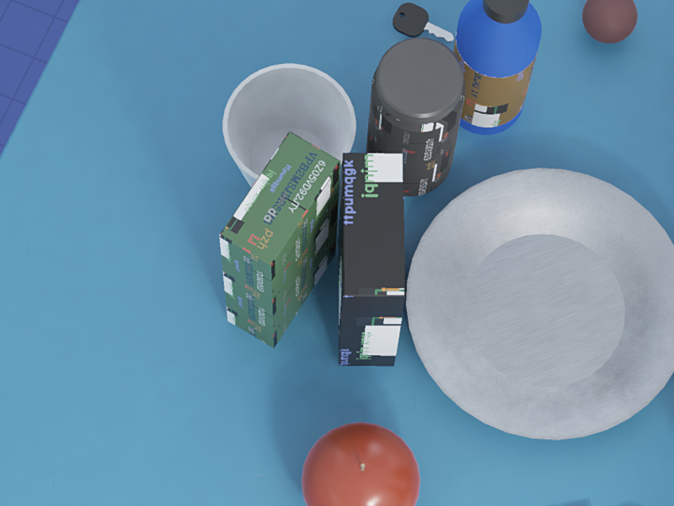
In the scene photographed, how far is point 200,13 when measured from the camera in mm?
1593

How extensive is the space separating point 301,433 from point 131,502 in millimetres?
124

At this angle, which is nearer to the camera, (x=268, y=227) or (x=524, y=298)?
(x=268, y=227)

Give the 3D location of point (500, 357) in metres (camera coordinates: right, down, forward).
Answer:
(0.113, 0.072, 1.509)

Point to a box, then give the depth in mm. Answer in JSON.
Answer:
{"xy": [280, 239], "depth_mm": 1345}

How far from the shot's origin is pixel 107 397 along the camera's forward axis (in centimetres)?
149.9

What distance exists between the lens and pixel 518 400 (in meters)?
1.493

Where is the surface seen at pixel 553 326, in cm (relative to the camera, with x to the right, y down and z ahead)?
(15.0, 5.1, 151.7)

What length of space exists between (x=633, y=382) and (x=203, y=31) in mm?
400

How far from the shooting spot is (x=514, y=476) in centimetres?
148.6

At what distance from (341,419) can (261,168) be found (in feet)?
0.625

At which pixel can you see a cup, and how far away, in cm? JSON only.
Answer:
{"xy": [284, 111], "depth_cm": 154.2}

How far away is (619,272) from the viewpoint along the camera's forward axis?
1.529 meters

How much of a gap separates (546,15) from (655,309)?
238 millimetres

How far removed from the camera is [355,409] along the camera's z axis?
149.9cm

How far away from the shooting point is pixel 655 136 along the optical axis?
5.145 ft

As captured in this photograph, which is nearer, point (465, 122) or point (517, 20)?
point (517, 20)

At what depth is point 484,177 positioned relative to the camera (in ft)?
5.104

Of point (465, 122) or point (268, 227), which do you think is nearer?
point (268, 227)
